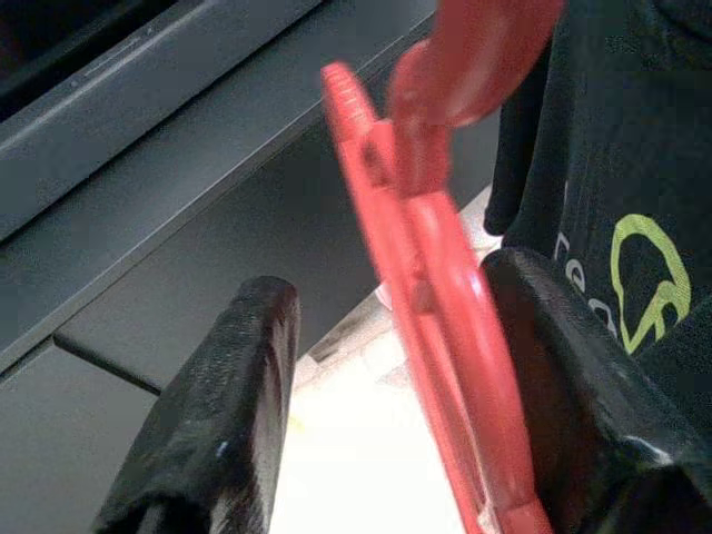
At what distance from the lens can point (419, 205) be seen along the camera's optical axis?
0.07 meters

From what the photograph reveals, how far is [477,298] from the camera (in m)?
0.07

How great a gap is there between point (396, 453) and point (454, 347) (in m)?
0.79

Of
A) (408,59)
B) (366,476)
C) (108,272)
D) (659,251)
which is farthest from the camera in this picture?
(366,476)

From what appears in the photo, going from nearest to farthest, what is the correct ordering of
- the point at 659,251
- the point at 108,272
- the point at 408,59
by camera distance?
the point at 408,59 < the point at 659,251 < the point at 108,272

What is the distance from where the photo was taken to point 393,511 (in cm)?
73.7

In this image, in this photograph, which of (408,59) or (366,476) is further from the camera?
(366,476)

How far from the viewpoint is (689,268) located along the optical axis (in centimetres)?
19.1

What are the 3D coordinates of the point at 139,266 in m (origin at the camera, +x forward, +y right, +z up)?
(0.425, -0.211, 0.000)

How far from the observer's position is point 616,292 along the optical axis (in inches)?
10.15

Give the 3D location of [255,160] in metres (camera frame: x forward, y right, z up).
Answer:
(0.441, -0.104, 0.104)

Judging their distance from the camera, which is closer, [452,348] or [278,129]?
[452,348]

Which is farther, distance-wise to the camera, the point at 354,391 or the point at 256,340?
the point at 354,391

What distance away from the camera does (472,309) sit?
0.215ft

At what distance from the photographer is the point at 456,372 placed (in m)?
0.07

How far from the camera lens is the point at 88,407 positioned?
1.578 feet

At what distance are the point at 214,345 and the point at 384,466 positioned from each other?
0.79 m

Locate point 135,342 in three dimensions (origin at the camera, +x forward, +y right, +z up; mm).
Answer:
(470, -238, -80)

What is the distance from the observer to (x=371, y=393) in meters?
0.85

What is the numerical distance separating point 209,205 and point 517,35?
416 mm

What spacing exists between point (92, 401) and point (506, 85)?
0.55 m

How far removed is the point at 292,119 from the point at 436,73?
409 mm
